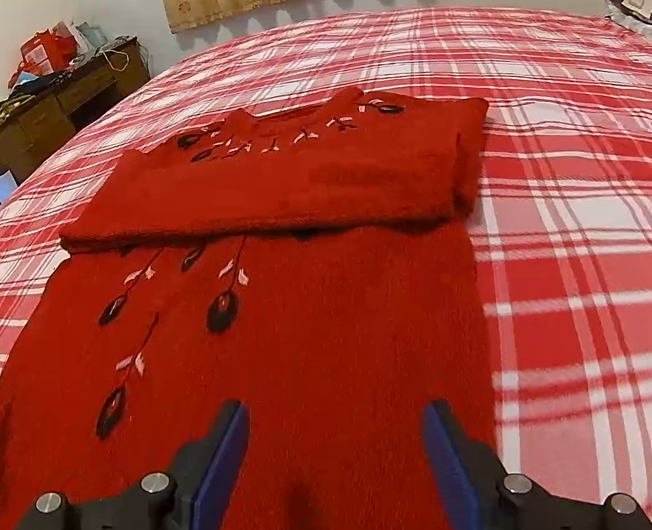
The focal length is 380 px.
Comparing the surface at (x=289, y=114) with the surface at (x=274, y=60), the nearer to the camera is the surface at (x=289, y=114).
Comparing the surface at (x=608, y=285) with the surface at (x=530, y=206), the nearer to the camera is the surface at (x=608, y=285).
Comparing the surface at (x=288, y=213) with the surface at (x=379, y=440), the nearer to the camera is the surface at (x=379, y=440).
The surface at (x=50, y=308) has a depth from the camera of 0.268 metres.
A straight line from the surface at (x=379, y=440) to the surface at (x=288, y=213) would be 0.155 metres long.
